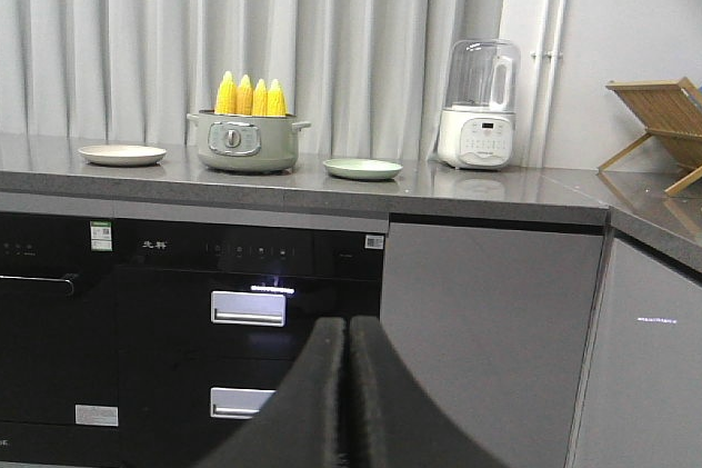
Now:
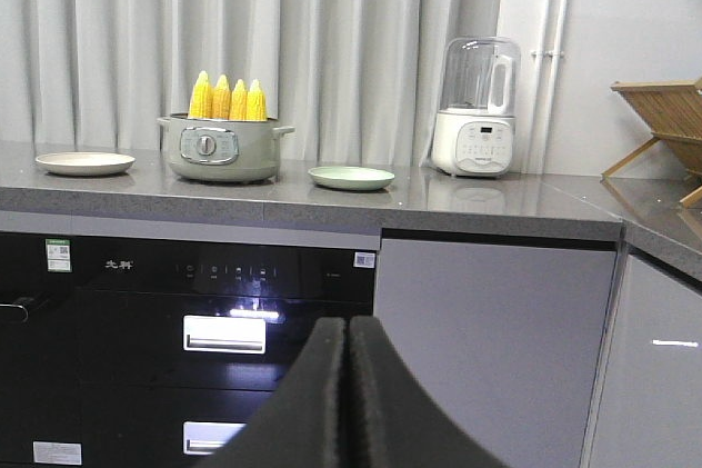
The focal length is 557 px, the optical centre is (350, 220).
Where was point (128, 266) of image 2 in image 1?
[162, 246]
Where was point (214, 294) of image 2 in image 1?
[239, 271]
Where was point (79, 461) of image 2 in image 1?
[116, 423]
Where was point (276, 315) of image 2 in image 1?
[293, 291]
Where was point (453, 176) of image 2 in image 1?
[457, 168]
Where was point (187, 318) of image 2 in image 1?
[214, 293]
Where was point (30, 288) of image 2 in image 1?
[75, 265]
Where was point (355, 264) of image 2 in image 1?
[366, 245]
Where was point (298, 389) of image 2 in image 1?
on the gripper
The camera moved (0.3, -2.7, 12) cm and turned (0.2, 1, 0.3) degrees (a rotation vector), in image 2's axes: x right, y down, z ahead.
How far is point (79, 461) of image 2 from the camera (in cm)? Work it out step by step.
Same point in image 1: (116, 423)
Lens distortion: small
Without the rotation = (116, 423) rotated by (-0.2, -1, -0.3) degrees = (105, 428)
Disparity in y = 428 − 461 = -33 px
Pixels from centre = 428 − 220 = 208 px
Depth = (focal length × move down − pixels from centre × move ahead) / disparity = (557 × (-2.7) − 208 × 12) / (-33) = (-1503.9 − 2496) / (-33) = -3999.9 / (-33) = 121.2 cm
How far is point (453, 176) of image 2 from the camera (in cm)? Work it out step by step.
Same point in image 1: (457, 168)
Lens distortion: small
Without the rotation = (457, 168) rotated by (-0.2, -1, -0.3) degrees = (447, 170)
Disparity in x = 447 − 453 = -6 px, too small to triangulate
Depth by eye ≈ 150.3 cm
